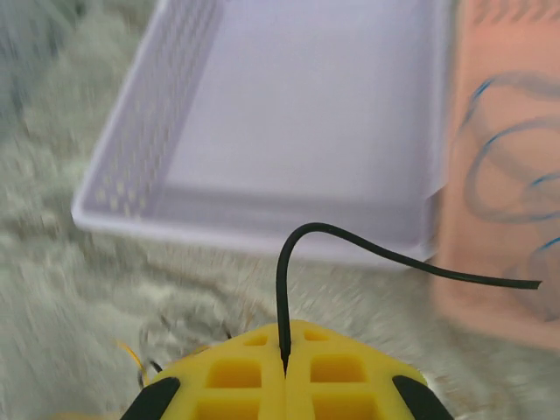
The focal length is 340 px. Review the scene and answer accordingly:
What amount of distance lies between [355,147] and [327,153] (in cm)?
2.5

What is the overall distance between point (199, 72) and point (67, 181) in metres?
0.194

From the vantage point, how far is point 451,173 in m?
0.192

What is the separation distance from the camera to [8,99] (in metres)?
0.497

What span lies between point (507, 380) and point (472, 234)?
0.322 feet

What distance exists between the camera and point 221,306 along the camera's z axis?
0.925ft

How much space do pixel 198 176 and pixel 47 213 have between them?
0.182 meters

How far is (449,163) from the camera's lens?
0.194m

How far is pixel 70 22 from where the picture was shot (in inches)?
21.85

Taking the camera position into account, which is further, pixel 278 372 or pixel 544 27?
pixel 544 27

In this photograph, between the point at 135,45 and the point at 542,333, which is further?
the point at 135,45

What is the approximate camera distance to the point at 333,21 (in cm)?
37.3

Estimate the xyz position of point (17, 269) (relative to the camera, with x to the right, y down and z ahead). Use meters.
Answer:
(-0.275, 0.061, 0.351)

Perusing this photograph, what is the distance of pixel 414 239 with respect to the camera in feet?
0.857

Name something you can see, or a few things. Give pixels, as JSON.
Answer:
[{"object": "thin black wire", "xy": [394, 255]}]

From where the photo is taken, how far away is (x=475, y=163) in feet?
0.894

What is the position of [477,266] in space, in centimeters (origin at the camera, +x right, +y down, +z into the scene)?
(14.1, 4.0, 24.4)

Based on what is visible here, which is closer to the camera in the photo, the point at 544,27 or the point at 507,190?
the point at 507,190
